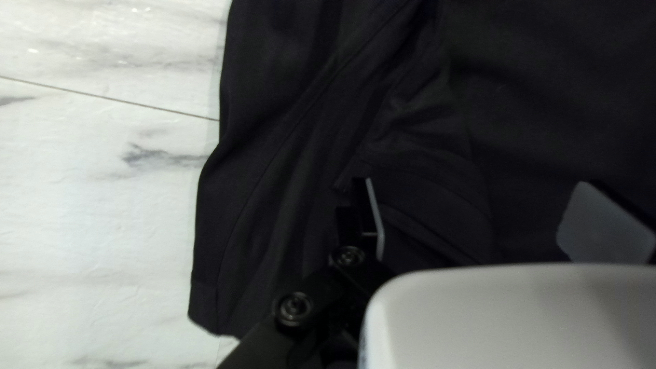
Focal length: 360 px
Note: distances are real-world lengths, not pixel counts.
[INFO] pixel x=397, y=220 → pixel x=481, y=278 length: 14.4 cm
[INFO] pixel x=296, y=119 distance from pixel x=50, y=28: 11.5 cm
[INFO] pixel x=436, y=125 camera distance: 20.3 cm
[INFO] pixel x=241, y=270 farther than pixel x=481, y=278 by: 12.5 cm
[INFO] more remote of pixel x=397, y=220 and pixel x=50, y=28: pixel x=397, y=220
